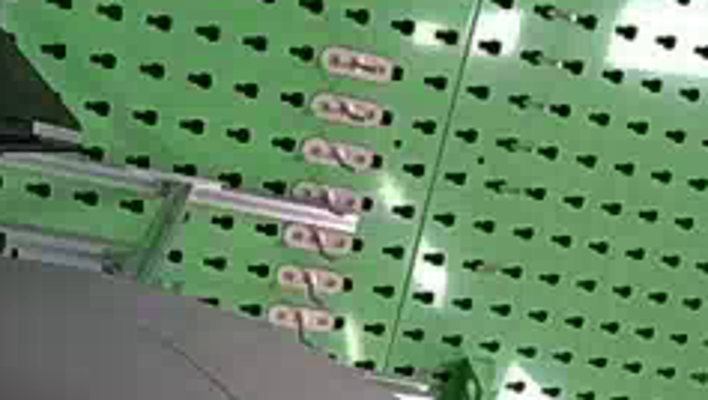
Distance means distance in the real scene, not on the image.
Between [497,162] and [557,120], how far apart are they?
82 mm

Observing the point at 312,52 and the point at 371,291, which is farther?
the point at 371,291

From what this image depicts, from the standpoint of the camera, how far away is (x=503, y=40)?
2.313 ft

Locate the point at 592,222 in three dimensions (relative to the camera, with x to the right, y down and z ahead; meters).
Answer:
(0.285, 0.027, 0.775)

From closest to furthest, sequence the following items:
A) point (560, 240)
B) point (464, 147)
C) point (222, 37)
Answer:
point (222, 37) < point (464, 147) < point (560, 240)

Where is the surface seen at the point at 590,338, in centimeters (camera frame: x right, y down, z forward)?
(29.7, 17.5, 81.6)

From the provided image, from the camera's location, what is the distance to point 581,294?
79.8cm

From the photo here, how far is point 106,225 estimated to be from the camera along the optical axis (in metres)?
0.701

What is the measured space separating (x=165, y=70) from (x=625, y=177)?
0.538 metres

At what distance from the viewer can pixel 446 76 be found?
0.707 meters

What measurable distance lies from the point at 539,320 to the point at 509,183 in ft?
0.602

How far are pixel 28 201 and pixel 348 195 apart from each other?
346mm

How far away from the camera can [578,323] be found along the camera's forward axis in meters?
0.816

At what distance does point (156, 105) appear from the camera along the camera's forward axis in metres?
0.675

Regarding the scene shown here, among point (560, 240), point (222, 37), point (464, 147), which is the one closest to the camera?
point (222, 37)

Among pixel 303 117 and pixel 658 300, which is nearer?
pixel 303 117

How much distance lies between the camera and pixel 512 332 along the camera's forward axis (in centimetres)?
79.9

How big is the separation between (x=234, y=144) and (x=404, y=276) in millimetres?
249

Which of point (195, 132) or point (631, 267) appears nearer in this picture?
point (195, 132)

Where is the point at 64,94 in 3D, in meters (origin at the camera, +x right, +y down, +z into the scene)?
(-0.300, -0.109, 0.658)

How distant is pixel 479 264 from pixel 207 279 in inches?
12.69

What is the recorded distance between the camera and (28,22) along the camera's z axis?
63.8 cm

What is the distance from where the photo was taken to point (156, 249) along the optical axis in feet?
1.575
